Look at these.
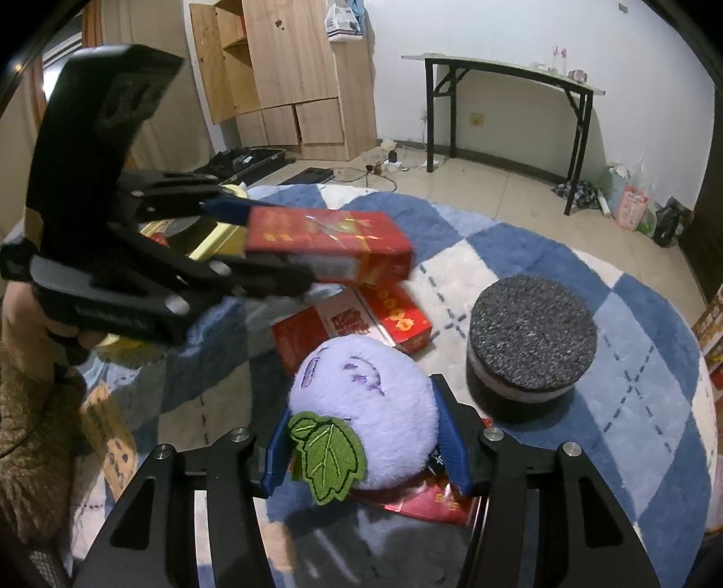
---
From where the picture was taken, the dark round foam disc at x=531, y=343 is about 135 mm away.
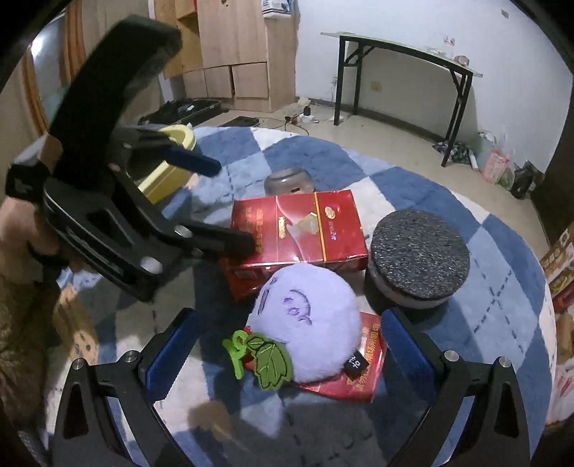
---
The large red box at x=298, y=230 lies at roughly 172 mm from the camera.
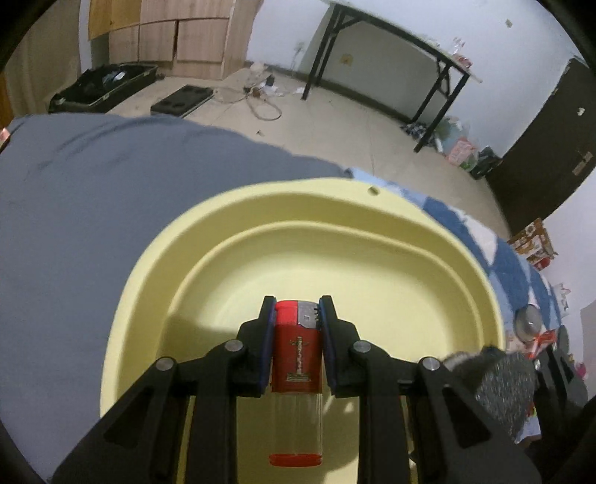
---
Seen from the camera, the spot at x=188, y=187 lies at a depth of 160 mm.
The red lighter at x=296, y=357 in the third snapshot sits 92 mm from the camera.
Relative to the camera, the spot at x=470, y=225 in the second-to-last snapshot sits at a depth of 217 mm.
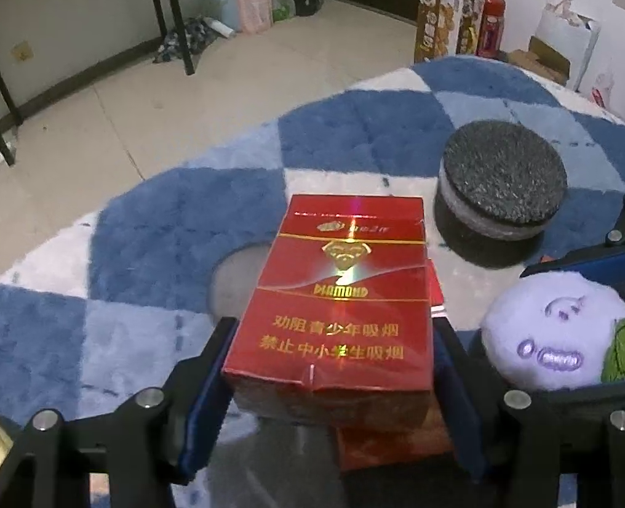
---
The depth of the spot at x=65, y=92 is 1378 mm.
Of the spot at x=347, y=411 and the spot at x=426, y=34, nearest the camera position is the spot at x=347, y=411.
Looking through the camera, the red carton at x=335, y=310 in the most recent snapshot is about 102 mm away.
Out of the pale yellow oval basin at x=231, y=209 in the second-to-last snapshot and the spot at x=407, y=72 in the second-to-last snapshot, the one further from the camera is the spot at x=407, y=72 in the second-to-last snapshot.
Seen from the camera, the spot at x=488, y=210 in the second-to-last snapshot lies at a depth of 1348 mm.
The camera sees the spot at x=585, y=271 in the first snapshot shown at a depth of 218 mm.
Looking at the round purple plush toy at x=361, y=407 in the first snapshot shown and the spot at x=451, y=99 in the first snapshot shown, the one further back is the spot at x=451, y=99 in the first snapshot shown.
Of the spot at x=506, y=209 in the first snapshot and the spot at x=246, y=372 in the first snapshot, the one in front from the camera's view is the spot at x=246, y=372 in the first snapshot.
